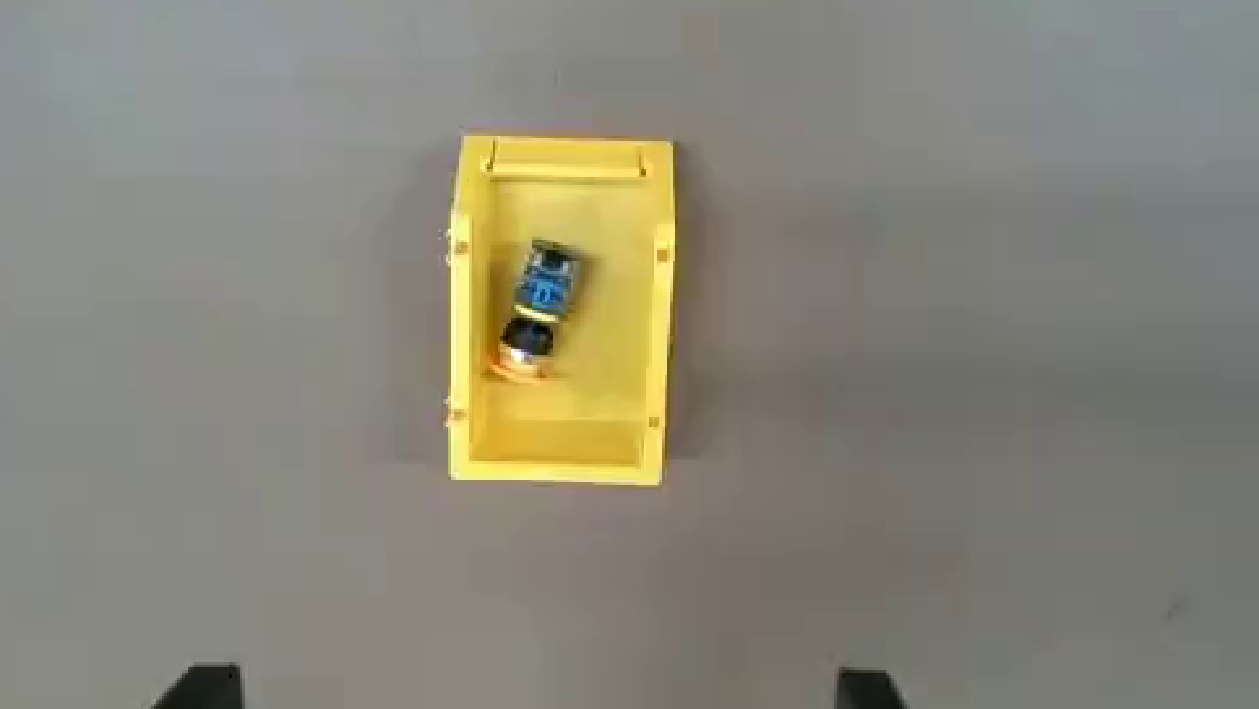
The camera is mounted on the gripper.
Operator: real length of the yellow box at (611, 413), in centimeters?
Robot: My estimate is 18.9 centimeters.
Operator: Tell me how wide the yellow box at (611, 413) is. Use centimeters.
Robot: Approximately 11.7 centimeters.
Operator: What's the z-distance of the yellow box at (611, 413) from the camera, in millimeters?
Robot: Approximately 603 millimeters.
